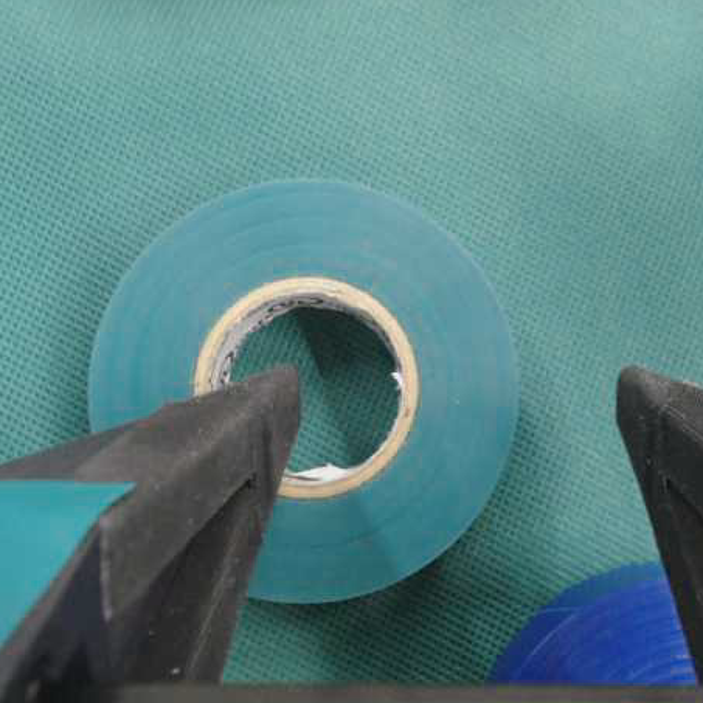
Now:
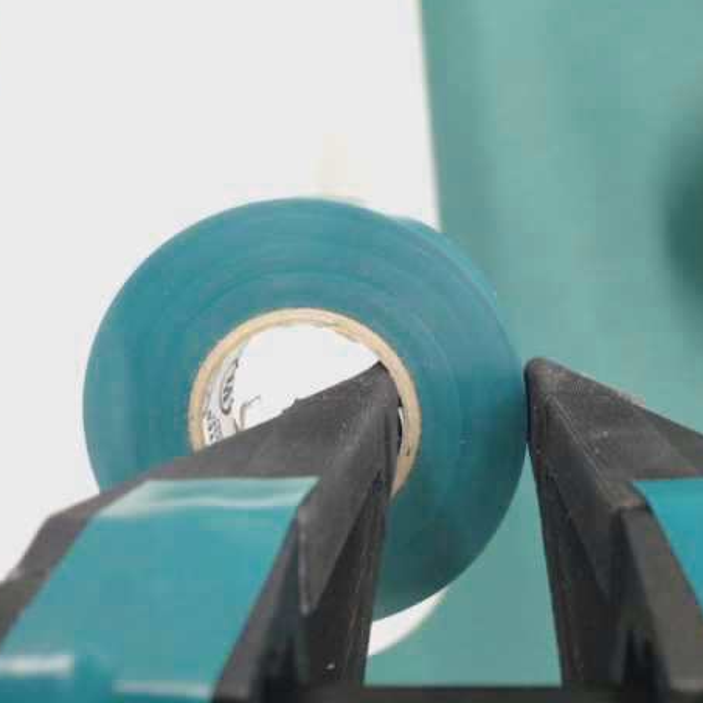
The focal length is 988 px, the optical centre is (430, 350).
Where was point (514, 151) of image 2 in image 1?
out of view
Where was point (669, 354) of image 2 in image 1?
out of view
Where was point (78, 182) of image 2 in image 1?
out of view
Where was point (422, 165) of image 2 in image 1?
out of view
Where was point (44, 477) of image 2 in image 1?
out of view
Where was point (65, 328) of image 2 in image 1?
out of view
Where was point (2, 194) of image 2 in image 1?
out of view
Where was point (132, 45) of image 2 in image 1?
out of view
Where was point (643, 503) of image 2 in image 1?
on the gripper
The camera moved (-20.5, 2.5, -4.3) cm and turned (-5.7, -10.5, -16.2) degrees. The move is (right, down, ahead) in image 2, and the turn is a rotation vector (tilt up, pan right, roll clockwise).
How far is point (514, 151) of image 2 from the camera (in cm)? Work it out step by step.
Same point in image 1: out of view, so can't triangulate
Estimated depth ≈ 24.1 cm
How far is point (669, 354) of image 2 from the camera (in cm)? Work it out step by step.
Same point in image 1: out of view, so can't triangulate
Estimated depth ≈ 23.7 cm
